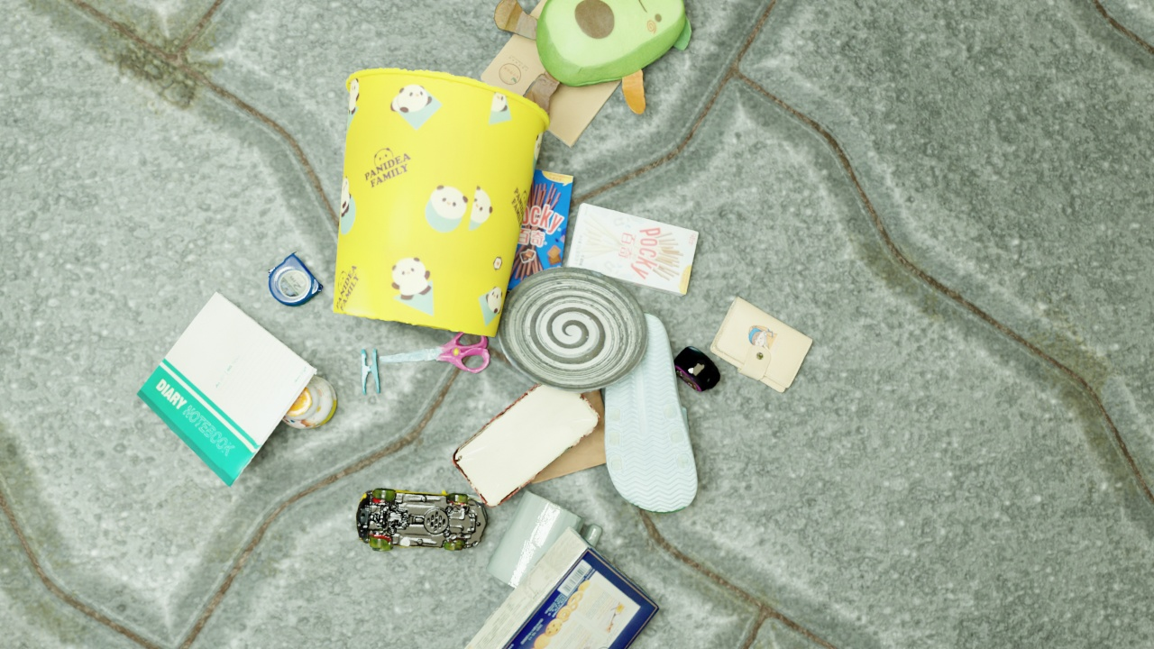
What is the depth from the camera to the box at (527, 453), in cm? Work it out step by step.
Opposite edges: (473, 488), (598, 391)
True size parallel to the image plane ≈ 18.7 cm
Size in the image = √((598 - 473)² + (488 - 391)²) = 158 px
Focal length ≈ 830 px
Distance from the camera = focal length × true size / size in the image = 830 × 18.7 / 158 = 98.2 cm
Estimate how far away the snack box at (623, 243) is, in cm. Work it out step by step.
Opposite edges: (571, 234), (692, 265)
True size parallel to the image plane ≈ 15.9 cm
Size in the image = √((692 - 571)² + (265 - 234)²) = 125 px
Distance from the camera = focal length × true size / size in the image = 830 × 15.9 / 125 = 105.6 cm
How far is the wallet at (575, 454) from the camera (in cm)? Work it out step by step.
Opposite edges: (597, 390), (544, 481)
True size parallel to the image plane ≈ 13.1 cm
Size in the image = √((597 - 544)² + (481 - 390)²) = 105 px
Distance from the camera = focal length × true size / size in the image = 830 × 13.1 / 105 = 103.6 cm
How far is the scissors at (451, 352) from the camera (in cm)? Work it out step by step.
Opposite edges: (379, 356), (485, 368)
True size parallel to the image plane ≈ 13.0 cm
Size in the image = √((485 - 379)² + (368 - 356)²) = 107 px
Distance from the camera = focal length × true size / size in the image = 830 × 13.0 / 107 = 100.8 cm
